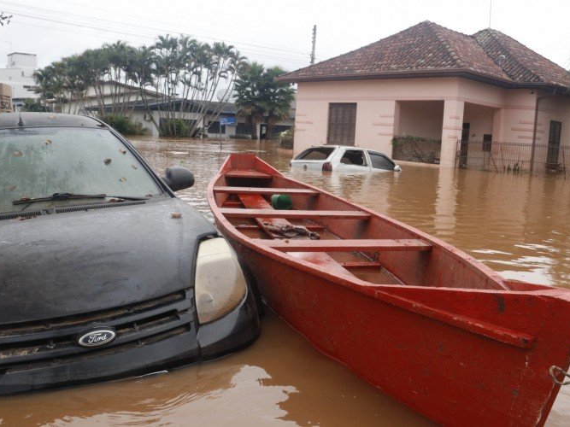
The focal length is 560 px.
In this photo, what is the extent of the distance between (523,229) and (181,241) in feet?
22.1

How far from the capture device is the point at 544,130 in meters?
24.8

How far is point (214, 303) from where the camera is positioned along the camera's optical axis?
9.83 ft

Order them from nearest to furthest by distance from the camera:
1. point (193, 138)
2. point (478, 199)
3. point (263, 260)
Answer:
point (263, 260)
point (478, 199)
point (193, 138)

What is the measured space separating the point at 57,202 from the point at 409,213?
7013 mm

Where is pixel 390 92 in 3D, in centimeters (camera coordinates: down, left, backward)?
(-505, -439, -2346)

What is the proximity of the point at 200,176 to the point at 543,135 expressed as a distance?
17237mm

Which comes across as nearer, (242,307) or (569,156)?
(242,307)

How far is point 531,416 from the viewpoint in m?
2.31

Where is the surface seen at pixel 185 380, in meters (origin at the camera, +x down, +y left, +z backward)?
(0.86, 0.51, -2.91)

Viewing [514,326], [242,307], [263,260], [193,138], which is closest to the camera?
[514,326]

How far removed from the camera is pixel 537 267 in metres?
6.00

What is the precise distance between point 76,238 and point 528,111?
945 inches

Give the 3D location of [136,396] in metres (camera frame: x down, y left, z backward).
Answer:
(0.89, 0.72, -2.74)

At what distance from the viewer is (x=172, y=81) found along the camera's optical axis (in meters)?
52.6

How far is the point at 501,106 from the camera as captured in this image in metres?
24.3

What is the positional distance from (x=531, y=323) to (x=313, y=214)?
9.69 feet

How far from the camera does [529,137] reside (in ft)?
77.7

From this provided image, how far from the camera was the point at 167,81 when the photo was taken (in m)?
52.5

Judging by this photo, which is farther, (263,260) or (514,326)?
(263,260)

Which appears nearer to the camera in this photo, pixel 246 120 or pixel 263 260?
pixel 263 260

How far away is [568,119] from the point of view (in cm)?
2709

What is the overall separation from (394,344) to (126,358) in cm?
131
